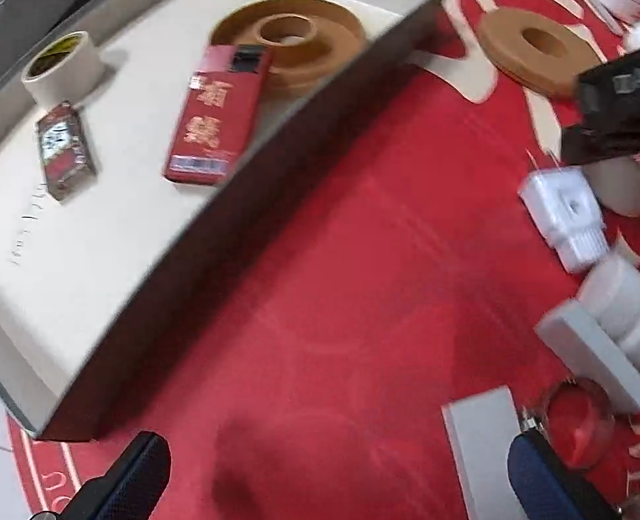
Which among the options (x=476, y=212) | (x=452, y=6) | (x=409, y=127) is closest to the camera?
(x=476, y=212)

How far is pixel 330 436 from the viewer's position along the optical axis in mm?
126

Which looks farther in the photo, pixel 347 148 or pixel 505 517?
pixel 347 148

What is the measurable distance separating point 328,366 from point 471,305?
58mm

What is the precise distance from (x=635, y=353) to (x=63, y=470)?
0.223m

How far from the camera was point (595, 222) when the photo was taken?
14.1 centimetres

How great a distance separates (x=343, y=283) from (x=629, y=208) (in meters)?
0.143

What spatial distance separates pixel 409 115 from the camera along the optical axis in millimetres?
184

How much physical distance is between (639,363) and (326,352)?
0.117 metres

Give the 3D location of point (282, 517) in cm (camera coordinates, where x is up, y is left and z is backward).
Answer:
(-8.5, 1.4, -11.5)

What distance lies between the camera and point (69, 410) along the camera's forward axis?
0.345ft

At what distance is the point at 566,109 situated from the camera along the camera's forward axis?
0.191 m

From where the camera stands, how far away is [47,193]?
0.173 m

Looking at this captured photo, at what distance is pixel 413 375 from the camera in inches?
5.28

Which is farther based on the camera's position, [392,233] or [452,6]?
[452,6]

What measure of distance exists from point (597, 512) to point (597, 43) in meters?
0.327

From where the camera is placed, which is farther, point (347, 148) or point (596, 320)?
point (347, 148)

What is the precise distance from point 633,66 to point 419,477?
0.147 m

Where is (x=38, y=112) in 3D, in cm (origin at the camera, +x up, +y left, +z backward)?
(10.4, 18.2, -20.5)

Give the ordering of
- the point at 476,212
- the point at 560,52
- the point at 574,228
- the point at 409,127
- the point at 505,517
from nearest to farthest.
1. the point at 505,517
2. the point at 574,228
3. the point at 476,212
4. the point at 409,127
5. the point at 560,52

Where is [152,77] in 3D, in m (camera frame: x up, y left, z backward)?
(0.108, 0.096, -0.203)

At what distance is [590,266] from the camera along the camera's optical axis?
0.455ft

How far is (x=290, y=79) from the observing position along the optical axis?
0.176 meters
